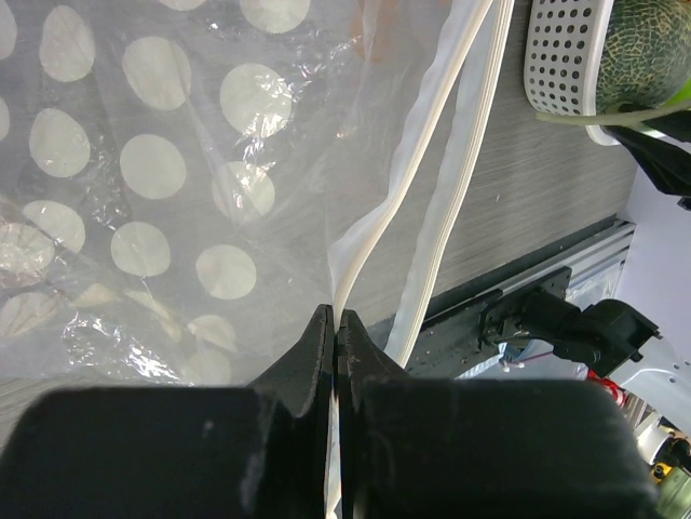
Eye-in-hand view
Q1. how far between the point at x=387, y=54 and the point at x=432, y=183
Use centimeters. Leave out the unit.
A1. 12.9

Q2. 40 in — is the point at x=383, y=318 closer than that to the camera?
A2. yes

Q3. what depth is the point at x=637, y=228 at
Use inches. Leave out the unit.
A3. 29.4

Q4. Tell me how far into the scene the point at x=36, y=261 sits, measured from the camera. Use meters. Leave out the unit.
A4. 0.245

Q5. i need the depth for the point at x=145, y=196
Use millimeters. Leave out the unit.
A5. 268

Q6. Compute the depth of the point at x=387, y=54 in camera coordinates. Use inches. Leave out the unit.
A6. 12.6

